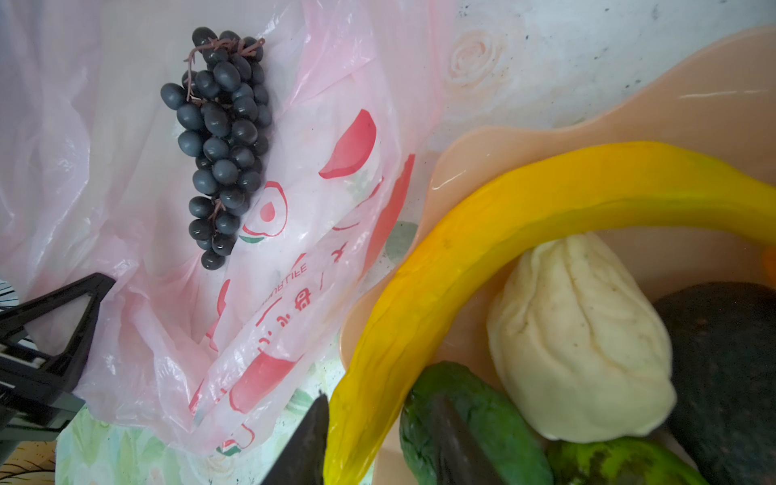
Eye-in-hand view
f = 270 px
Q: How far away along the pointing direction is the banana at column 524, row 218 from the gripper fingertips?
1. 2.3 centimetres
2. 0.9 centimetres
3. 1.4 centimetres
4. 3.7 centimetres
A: 4.
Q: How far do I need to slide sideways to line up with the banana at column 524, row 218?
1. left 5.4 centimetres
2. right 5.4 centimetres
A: 2.
